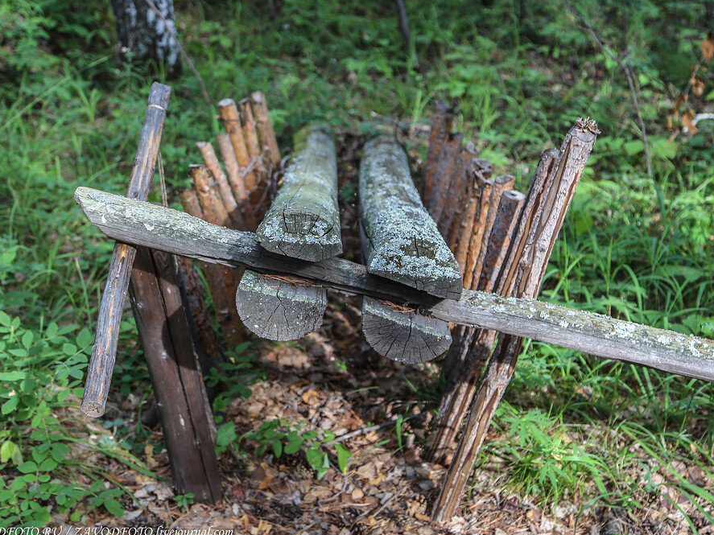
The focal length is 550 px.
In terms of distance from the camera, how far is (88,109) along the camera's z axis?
4879 mm

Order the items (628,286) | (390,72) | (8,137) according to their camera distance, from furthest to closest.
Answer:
(390,72) > (8,137) > (628,286)

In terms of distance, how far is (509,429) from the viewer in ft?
9.08

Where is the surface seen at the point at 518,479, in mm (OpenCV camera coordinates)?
(794, 1038, 2672)

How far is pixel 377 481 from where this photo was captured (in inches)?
111

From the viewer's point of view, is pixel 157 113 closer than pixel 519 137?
Yes

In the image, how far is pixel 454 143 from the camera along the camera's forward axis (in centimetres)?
323

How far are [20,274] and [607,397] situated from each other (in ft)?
12.2

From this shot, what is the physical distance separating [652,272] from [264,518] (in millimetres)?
2668

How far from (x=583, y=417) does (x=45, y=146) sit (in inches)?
176

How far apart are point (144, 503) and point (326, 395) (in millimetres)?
1083

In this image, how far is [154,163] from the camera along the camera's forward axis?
2605 mm

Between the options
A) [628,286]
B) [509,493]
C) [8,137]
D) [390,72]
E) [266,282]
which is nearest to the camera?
[266,282]

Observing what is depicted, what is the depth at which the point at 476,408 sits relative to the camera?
2400 millimetres

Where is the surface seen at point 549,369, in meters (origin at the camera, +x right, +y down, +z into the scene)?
(1.07, 0.57, 3.02)

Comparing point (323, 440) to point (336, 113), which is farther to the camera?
point (336, 113)

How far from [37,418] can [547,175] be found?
8.36ft

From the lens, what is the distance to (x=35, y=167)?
4211 mm

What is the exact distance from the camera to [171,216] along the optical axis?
2170 mm

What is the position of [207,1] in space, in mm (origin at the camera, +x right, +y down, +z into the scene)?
(-1818, -3238, 6700)

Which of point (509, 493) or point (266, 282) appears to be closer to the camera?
point (266, 282)

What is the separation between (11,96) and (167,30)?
149 cm

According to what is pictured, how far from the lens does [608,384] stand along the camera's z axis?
2.99 metres
